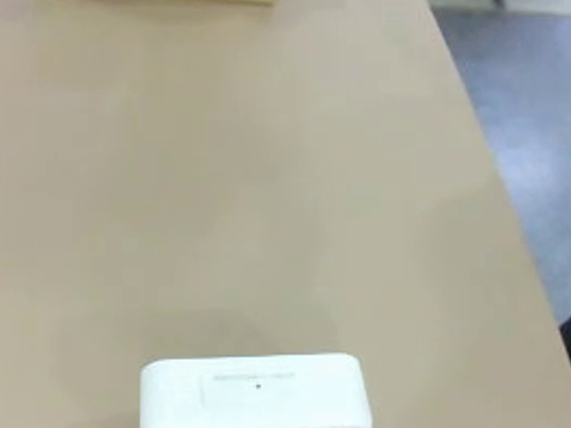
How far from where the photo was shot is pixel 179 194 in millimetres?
611

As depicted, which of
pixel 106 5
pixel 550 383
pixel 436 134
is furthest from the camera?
pixel 106 5

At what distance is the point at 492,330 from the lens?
572 millimetres

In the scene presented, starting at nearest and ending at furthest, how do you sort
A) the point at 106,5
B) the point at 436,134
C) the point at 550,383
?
1. the point at 550,383
2. the point at 436,134
3. the point at 106,5

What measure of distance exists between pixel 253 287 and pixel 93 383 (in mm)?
136

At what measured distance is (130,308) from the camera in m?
0.543

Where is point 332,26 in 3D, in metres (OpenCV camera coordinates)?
(0.047, -0.185, 0.760)

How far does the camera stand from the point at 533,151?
2045 millimetres

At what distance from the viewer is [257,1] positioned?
0.766 metres

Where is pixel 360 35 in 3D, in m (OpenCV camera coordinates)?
(0.075, -0.176, 0.759)

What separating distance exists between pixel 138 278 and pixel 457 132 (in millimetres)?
318

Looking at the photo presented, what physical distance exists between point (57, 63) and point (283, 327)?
326 millimetres

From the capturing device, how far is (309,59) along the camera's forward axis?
72.7 centimetres

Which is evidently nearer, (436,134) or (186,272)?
(186,272)

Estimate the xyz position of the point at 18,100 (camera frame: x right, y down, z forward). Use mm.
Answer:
(-230, -101, 651)

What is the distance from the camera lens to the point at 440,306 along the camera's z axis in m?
0.580

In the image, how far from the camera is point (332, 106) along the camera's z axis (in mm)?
692

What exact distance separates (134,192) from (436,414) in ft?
0.928

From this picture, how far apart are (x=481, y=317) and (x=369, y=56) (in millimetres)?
288

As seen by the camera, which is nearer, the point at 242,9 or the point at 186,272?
the point at 186,272

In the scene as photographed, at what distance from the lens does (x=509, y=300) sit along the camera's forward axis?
0.592m

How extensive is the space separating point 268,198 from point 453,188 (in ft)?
0.521
